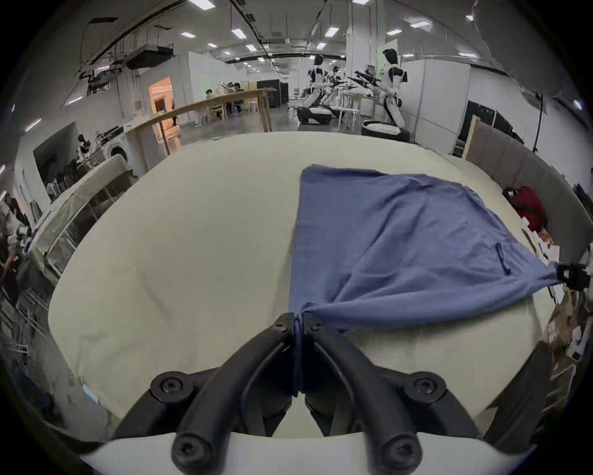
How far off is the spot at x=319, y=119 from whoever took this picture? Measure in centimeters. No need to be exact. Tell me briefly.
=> Looking through the camera, the spot at x=319, y=119 is about 300 cm away.
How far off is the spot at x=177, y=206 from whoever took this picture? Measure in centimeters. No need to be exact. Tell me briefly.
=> Looking through the camera, the spot at x=177, y=206 is about 36 cm away.
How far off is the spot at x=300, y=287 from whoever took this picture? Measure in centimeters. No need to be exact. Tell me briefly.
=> Looking through the camera, the spot at x=300, y=287 is about 21 cm away.
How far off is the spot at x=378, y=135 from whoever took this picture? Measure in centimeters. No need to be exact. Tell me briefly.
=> Looking through the camera, the spot at x=378, y=135 is about 197 cm away.
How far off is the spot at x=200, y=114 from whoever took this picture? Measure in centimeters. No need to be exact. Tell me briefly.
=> Looking through the camera, the spot at x=200, y=114 is about 457 cm away.
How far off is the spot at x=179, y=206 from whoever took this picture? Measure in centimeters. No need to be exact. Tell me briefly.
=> Looking through the camera, the spot at x=179, y=206 is about 36 cm away.
